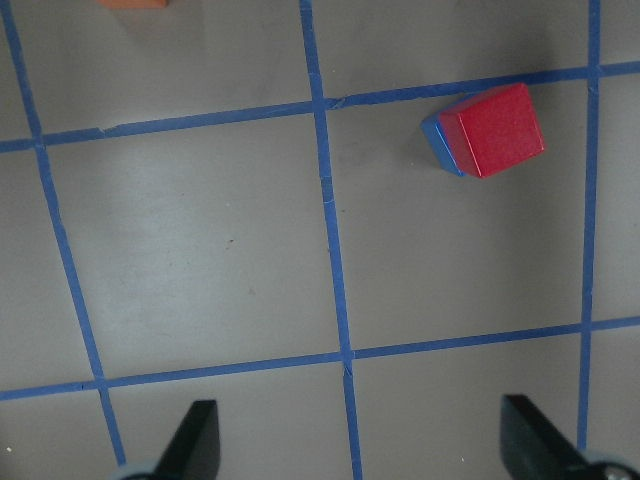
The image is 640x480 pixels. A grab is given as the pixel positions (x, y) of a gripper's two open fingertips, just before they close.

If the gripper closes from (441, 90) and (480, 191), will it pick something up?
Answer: Yes

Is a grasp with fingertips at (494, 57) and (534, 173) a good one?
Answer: Yes

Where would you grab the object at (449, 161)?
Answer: [[481, 75], [491, 180]]

